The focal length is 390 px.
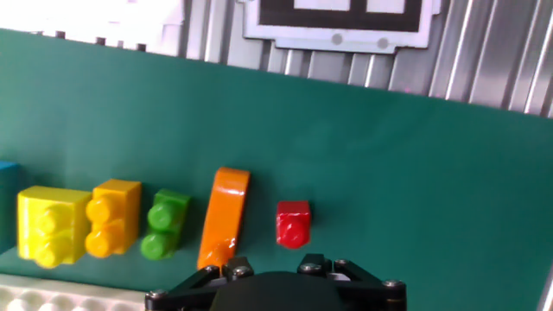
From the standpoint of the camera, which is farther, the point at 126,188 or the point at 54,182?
the point at 54,182

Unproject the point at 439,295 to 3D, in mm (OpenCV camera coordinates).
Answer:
(171, 144, 420)

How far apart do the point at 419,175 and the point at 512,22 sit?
0.544 feet

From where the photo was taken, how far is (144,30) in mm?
374

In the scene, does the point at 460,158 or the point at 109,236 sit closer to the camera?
the point at 109,236

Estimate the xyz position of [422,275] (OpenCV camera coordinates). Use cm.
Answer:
(15.1, 12.1, 41.5)

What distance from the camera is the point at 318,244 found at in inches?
16.21

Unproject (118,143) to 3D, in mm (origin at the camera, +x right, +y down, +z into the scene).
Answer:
(-163, -17, 396)

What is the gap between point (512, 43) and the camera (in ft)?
1.21

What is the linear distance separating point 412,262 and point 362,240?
58mm

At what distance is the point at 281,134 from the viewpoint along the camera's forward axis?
0.39 meters

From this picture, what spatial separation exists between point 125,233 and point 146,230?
0.119 feet

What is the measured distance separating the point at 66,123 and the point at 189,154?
126 millimetres

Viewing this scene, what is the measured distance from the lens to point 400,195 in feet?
1.31

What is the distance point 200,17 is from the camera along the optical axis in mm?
371

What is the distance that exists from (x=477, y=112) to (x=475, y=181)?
0.228 ft

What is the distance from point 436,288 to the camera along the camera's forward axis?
0.42 metres

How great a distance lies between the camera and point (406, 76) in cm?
37.8

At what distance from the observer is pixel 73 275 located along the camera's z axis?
1.402 ft

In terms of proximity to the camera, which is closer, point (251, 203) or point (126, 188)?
point (126, 188)

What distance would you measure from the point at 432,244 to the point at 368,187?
3.64 inches
